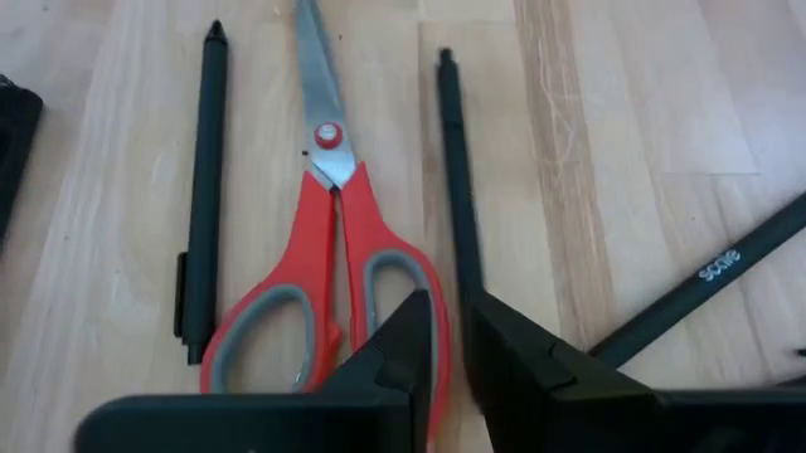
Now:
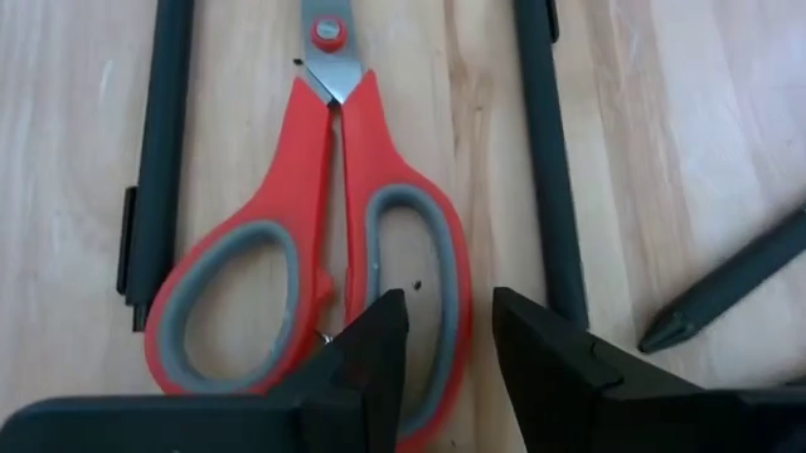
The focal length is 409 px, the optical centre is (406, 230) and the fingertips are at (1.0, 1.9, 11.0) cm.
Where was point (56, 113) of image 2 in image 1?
[118, 191]
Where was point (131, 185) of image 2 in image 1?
[182, 251]
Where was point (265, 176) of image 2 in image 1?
[285, 248]
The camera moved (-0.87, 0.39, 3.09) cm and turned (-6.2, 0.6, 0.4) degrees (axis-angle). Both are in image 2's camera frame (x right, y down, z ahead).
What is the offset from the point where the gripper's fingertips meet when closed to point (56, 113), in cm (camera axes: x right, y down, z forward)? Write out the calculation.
Same point in image 1: (118, 191)
Lens distortion: small
Without the rotation = (118, 191) rotated by (6.2, -0.6, -0.4) degrees = (106, 147)
Disparity in x = 106 - 56 = 50 px
Pixels from centre = 106 - 406 = -300 px
Depth = (focal length * move right - pixels from centre * move ahead) / disparity = (409 * (-0.87) - (-300) * 3.09) / 50 = (-355.83 - (-927)) / 50 = 571.17 / 50 = 11.4 cm
Right of the camera = (x - centre x) * depth / focal length = (56 - 406) * 11.4 / 409 = -9.8 cm
Down from the camera = (y - centre y) * depth / focal length = (113 - 230) * 11.4 / 409 = -3.3 cm
From the fingertips = (right, down, depth) - fingertips = (-9.8, -3.3, 11.4) - (1.0, 1.9, 11.0) = (-10.8, -5.2, 0.4) cm
Between the fingers? no
